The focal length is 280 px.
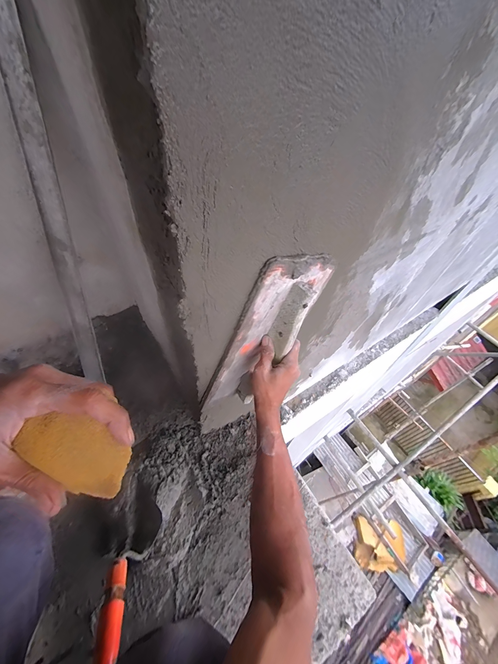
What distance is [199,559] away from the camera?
0.56 metres

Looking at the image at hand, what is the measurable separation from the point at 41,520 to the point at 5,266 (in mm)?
523

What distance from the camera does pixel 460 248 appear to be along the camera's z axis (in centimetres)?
78.8

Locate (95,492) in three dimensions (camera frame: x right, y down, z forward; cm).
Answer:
(-10.4, 10.9, 18.7)

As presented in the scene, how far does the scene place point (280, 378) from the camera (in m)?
0.42

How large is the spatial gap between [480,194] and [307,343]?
47.3 centimetres

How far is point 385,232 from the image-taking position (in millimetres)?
453

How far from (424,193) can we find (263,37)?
377 millimetres

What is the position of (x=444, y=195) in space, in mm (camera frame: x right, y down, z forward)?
(341, -238, 481)

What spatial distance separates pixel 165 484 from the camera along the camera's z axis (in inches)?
23.77

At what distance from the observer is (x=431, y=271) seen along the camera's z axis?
2.584 ft

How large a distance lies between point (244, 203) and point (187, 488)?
61.8 centimetres

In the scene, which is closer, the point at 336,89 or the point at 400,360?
the point at 336,89

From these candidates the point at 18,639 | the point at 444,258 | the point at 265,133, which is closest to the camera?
the point at 265,133

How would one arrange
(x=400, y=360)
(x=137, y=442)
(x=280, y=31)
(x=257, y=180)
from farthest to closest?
(x=400, y=360)
(x=137, y=442)
(x=257, y=180)
(x=280, y=31)

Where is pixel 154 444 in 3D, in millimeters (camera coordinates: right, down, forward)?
(-219, 261, 637)

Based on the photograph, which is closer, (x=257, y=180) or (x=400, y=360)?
(x=257, y=180)

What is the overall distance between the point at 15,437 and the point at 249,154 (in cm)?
26.9

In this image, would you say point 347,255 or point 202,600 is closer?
point 347,255

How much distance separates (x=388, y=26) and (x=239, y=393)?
1.642ft

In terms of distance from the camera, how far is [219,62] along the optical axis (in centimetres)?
16.8

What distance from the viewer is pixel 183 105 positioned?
0.567 feet

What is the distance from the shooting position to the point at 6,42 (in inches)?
14.30
